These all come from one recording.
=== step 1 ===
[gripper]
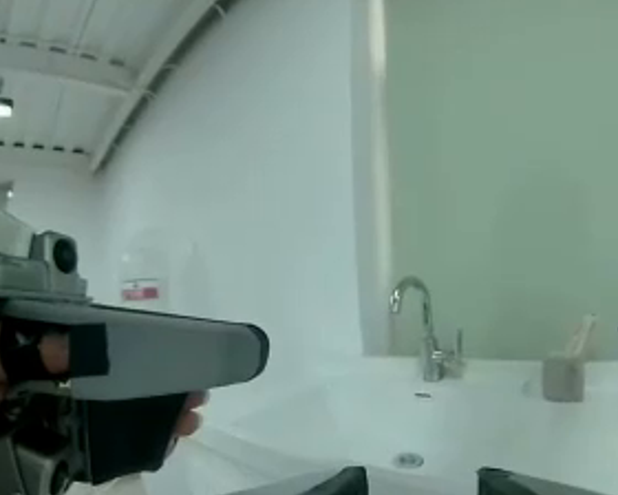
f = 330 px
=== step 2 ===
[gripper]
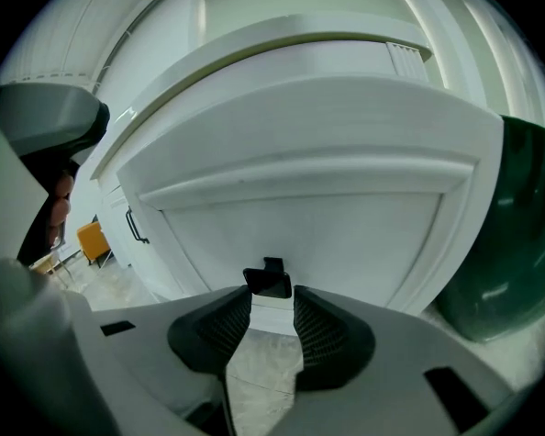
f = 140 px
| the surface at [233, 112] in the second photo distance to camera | 13.8 cm |
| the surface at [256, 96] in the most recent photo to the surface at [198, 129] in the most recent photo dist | 9.0 cm |
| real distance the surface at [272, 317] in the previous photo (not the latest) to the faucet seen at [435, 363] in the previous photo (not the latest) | 75.3 cm |
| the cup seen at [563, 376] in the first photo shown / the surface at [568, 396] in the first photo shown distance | 4.2 cm |
